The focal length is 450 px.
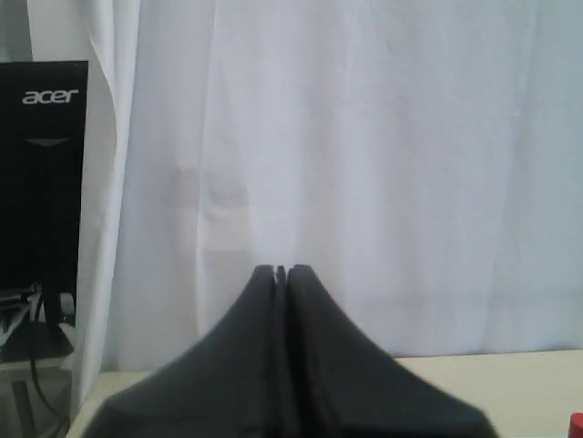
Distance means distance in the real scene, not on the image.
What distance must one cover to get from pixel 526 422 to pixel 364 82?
0.56 metres

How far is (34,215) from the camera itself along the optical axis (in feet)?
2.76

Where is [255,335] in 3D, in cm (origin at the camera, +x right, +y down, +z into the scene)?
(-0.6, 2.4, 8.0)

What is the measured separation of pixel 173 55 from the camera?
678 millimetres

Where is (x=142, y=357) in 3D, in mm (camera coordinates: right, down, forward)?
(-252, 271, 773)

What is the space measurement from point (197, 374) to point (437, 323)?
0.82 meters

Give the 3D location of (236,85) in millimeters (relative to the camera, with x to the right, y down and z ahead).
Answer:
(-83, -175, 697)

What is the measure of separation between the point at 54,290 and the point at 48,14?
0.92 meters

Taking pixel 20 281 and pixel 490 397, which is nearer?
pixel 490 397

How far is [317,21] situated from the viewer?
69.4 centimetres

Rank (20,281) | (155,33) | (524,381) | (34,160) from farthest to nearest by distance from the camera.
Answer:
1. (20,281)
2. (34,160)
3. (524,381)
4. (155,33)

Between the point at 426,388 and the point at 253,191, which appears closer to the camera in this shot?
the point at 426,388

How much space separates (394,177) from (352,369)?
70.8 centimetres

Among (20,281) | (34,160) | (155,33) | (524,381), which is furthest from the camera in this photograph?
(20,281)

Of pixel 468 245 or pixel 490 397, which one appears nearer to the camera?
pixel 490 397

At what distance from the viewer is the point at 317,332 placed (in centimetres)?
8.1

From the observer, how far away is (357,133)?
734 millimetres

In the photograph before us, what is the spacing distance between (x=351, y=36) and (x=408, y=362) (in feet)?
1.87

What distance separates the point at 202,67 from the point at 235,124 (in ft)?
0.32

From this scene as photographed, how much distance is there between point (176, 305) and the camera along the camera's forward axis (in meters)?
0.75

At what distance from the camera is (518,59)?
73.8 cm

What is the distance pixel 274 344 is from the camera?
0.290 feet

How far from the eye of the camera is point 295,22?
69.0cm
